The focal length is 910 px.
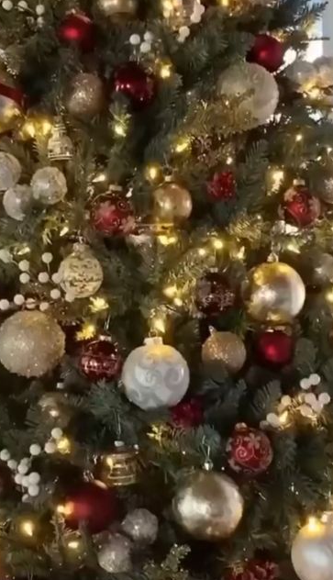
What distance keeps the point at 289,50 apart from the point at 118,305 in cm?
46

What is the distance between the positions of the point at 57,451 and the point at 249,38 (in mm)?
590

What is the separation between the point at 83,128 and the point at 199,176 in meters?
0.17

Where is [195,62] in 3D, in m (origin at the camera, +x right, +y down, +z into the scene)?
(0.04, -0.30, 1.20)

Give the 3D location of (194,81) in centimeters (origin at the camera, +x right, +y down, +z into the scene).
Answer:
(4, -28, 122)

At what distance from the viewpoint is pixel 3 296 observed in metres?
1.22

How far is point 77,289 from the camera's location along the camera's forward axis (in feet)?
3.73

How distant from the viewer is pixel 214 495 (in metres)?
1.06

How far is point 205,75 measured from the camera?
1216mm

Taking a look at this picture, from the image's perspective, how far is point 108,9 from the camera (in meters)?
1.22

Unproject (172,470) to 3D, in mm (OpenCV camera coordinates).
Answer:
(7, 221, 1122)

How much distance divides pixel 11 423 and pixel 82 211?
0.28 meters

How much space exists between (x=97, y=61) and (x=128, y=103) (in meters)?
0.10

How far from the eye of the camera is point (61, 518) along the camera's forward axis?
111 cm

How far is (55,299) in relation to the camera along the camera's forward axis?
1.18m

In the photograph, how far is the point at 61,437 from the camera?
43.3 inches

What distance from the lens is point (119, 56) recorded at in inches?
48.6

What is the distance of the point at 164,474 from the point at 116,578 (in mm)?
143
